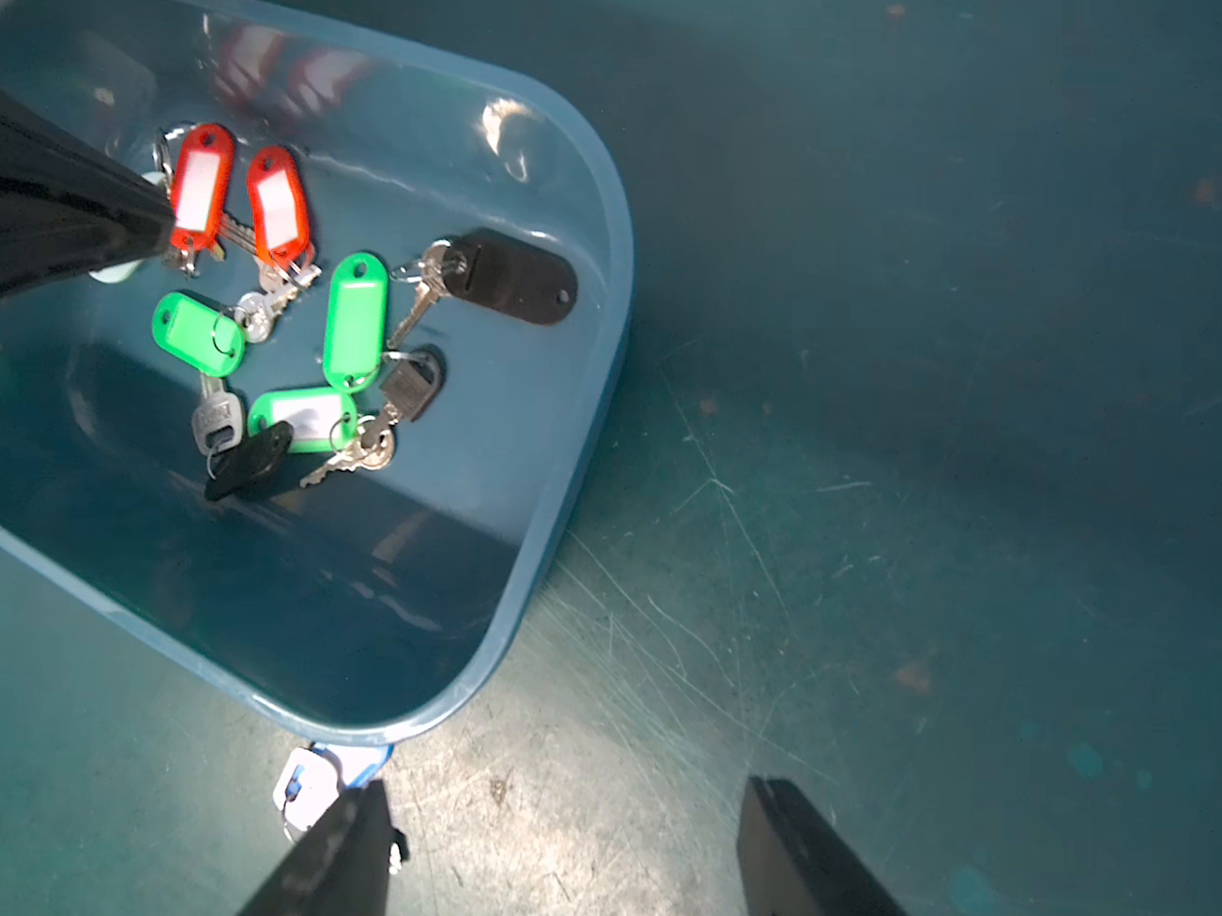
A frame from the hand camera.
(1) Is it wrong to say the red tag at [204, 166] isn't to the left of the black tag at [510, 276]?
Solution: yes
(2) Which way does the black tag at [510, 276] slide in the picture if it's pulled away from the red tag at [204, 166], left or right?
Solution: right
